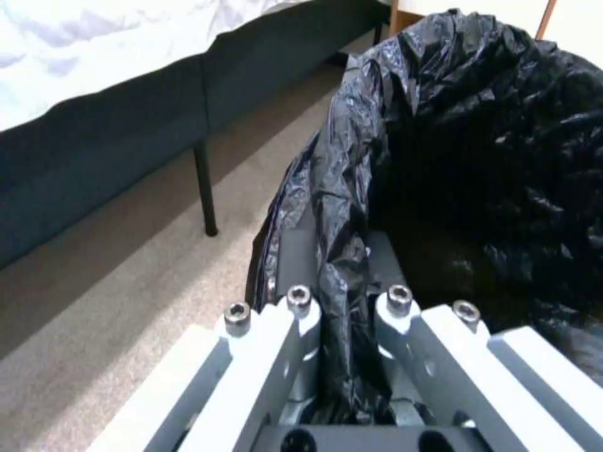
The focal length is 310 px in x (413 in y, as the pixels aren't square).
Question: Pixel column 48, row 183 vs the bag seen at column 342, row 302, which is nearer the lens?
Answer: Pixel column 48, row 183 and the bag seen at column 342, row 302 differ in depth, and the closer of them is the bag seen at column 342, row 302.

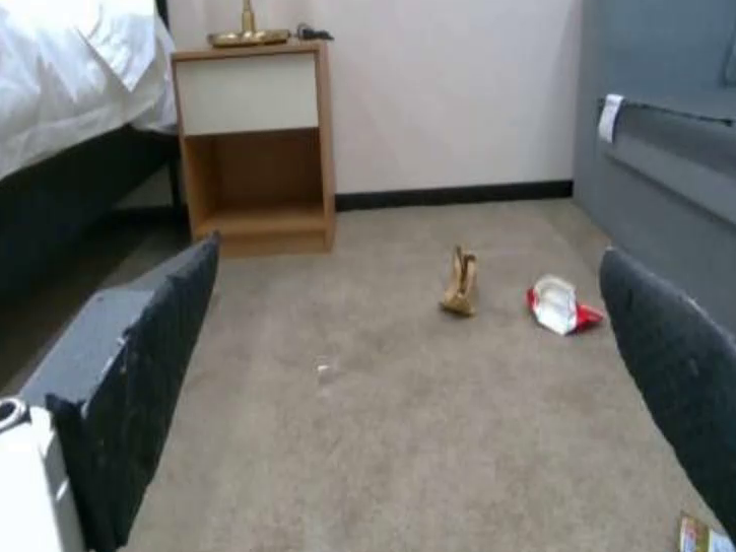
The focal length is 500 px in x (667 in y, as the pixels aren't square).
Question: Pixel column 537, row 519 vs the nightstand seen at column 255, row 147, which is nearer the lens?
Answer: Pixel column 537, row 519 and the nightstand seen at column 255, row 147 differ in depth, and the closer of them is pixel column 537, row 519.

